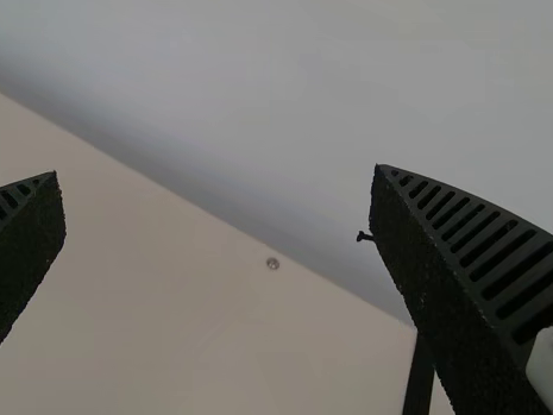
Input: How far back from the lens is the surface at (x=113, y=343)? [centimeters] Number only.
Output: 38.7
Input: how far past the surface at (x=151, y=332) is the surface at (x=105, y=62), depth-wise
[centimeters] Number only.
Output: 11.7
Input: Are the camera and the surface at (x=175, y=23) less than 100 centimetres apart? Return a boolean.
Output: True
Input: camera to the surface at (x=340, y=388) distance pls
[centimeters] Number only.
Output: 42.8
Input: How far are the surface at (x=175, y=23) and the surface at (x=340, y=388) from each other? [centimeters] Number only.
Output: 38.6
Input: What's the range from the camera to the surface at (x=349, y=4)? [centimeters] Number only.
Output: 39.1
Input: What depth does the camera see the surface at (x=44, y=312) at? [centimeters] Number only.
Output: 38.4
